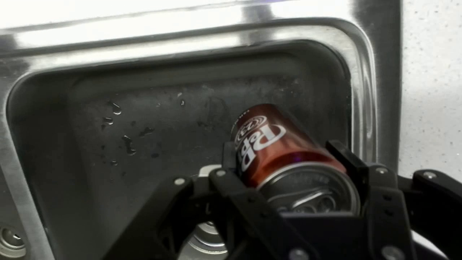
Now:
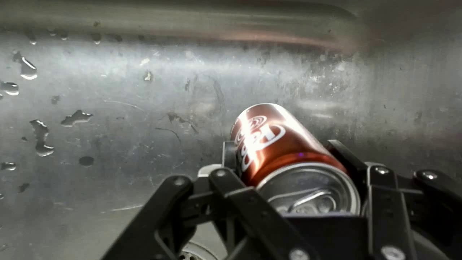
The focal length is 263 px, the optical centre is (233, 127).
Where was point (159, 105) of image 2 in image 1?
[191, 118]
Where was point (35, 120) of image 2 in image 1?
[124, 135]
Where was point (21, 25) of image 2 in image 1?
[109, 85]
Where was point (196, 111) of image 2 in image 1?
[213, 119]
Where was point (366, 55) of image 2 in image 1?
[309, 74]
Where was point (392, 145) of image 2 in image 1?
[324, 128]
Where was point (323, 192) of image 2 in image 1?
moved
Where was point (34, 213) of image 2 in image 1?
[131, 187]
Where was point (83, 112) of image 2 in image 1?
[149, 128]
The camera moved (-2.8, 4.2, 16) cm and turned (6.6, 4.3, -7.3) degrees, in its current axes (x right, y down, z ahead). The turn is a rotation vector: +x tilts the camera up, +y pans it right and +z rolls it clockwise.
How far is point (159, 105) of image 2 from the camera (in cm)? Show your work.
Match in image 1: (191, 118)
Lens distortion: small
With the camera's turn undone = (191, 118) rotated by (-6.6, -4.3, 7.3) degrees = (170, 142)
Shift in y = 142 - 105 = 37 px
Pixels from centre = 142 - 127 = 15 px
Depth = (focal length * move down - pixels from centre * move ahead) / shift = (263 * 4.2 - 15 * 16) / 37 = (1104.6 - 240) / 37 = 864.6 / 37 = 23.4 cm
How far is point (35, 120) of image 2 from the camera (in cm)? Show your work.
Match in image 1: (124, 135)
Lens distortion: small
With the camera's turn undone = (124, 135) rotated by (-6.6, -4.3, 7.3) degrees = (97, 150)
Shift in x = 97 - 35 = 62 px
Pixels from centre = 97 - 233 = -136 px
Depth = (focal length * move right - pixels from centre * move ahead) / shift = (263 * (-2.8) - (-136) * 16) / 62 = (-736.4 - (-2176)) / 62 = 1439.6 / 62 = 23.2 cm
